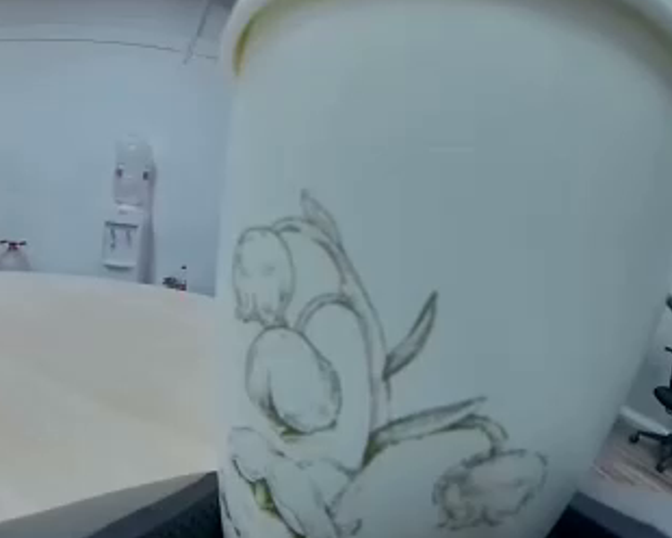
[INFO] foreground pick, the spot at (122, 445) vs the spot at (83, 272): The spot at (122, 445).
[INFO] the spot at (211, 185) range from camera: 261 cm.
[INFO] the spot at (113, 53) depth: 225 cm.
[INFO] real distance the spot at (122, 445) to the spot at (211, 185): 270 cm.
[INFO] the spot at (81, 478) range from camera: 14 cm.
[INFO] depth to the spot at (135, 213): 230 cm.
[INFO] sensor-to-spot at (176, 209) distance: 254 cm.
